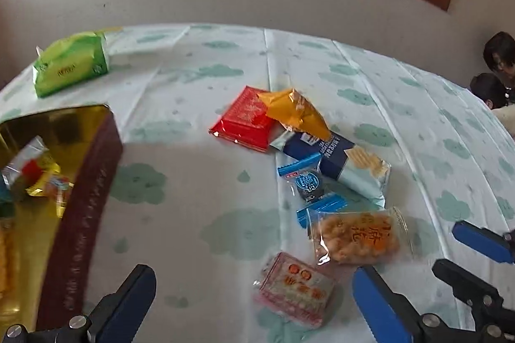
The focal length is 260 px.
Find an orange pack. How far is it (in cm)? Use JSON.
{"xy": [294, 110], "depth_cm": 23.9}
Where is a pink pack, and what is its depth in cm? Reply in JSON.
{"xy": [292, 290], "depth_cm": 15.1}
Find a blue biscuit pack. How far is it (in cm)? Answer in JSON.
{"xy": [345, 163], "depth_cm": 23.5}
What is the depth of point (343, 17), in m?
0.950
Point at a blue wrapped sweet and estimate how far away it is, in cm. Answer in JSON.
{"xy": [309, 186], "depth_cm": 21.0}
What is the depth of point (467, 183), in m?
0.275
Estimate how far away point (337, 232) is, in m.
0.184
